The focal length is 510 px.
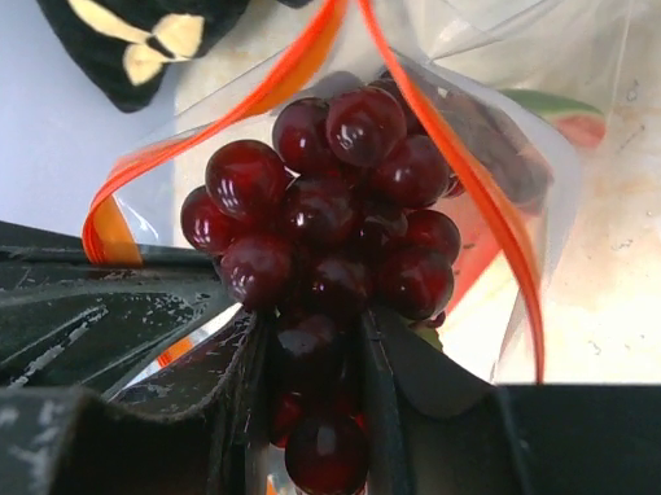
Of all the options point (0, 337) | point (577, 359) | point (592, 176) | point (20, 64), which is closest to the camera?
point (0, 337)

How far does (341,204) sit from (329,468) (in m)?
0.057

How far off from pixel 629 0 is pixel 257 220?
0.252 meters

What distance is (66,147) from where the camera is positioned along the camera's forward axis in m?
0.597

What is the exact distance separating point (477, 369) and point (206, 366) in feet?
0.979

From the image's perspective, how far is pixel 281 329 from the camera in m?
0.115

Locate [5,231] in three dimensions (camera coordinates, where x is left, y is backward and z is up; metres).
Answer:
(0.089, -0.139, 0.004)

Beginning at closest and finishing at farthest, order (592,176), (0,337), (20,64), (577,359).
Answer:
(0,337)
(592,176)
(577,359)
(20,64)

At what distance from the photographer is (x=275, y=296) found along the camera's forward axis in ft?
0.382

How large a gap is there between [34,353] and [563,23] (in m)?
0.300

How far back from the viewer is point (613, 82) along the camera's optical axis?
0.877 ft

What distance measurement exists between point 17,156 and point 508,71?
0.527 metres

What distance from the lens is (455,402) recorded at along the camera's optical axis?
0.072m

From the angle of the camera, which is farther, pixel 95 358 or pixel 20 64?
pixel 20 64

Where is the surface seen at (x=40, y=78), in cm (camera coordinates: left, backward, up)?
(32.4, -55.9, 18.9)

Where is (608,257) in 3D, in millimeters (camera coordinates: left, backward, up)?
(-156, -282, -5)

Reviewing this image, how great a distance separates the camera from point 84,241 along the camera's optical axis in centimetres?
14.0

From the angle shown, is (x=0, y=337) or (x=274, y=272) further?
(x=0, y=337)

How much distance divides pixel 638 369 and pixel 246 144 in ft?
0.868

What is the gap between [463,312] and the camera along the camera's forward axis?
0.355 metres

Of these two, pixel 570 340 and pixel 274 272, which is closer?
pixel 274 272

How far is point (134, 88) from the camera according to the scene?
21.81 inches

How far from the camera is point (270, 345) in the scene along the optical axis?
0.115m
